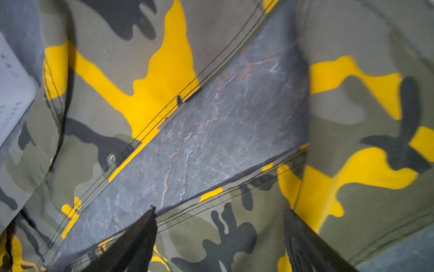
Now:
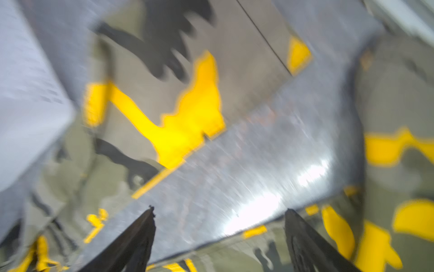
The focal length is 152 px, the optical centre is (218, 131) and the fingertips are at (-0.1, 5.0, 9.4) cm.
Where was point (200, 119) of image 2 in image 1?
[172, 81]
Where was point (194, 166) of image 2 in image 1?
[170, 137]
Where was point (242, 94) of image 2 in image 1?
[216, 46]
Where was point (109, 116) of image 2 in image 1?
[73, 88]
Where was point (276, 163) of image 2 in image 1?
[257, 121]
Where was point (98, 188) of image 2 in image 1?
[70, 174]
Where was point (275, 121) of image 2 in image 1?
[253, 73]
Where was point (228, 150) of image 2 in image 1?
[206, 113]
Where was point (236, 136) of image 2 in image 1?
[212, 96]
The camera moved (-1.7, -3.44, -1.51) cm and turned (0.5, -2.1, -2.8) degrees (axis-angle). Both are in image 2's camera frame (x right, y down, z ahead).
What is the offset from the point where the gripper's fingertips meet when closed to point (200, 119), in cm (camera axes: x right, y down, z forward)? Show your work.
Same point in image 1: (172, 81)
Lens distortion: small
With the camera's turn undone = (172, 81) rotated by (-0.5, 2.1, 2.8) degrees = (181, 81)
Parallax in y = 81 − 119 = -38 px
Pixels from centre = 81 − 131 = -50 px
Depth = (focal length × move down − pixels from centre × move ahead) ÷ parallax = (152 × (-3.44) − (-50) × (-1.51)) ÷ (-38) = (-522.88 − 75.5) ÷ (-38) = -598.38 ÷ (-38) = 15.7 cm
Right of the camera = (x − centre x) × depth ÷ focal length = (200 − 218) × 15.7 ÷ 152 = -1.9 cm
Down from the camera = (y − centre y) × depth ÷ focal length = (119 − 131) × 15.7 ÷ 152 = -1.2 cm
Offset = (right, down, depth) − fingertips = (-1.9, -1.2, 15.7) − (-0.1, 5.0, 9.4) = (-1.8, -6.2, 6.3) cm
Would closing now pinch that exact spot? no
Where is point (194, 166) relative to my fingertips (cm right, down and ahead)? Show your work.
Same point in image 1: (170, 137)
Lens distortion: small
With the camera's turn undone = (170, 137) rotated by (-0.5, 2.1, 2.8) degrees = (176, 136)
Parallax in y = 136 − 166 = -30 px
Pixels from centre = 136 − 131 = 5 px
Depth = (focal length × move down − pixels from centre × move ahead) ÷ parallax = (152 × (-3.44) − 5 × (-1.51)) ÷ (-30) = (-522.88 − (-7.55)) ÷ (-30) = -515.33 ÷ (-30) = 17.2 cm
Right of the camera ≈ -2.8 cm
Down from the camera ≈ 3.7 cm
Offset = (right, down, depth) − fingertips = (-2.8, 3.7, 17.2) − (-0.1, 5.0, 9.4) = (-2.7, -1.3, 7.8) cm
Would closing now pinch that exact spot? no
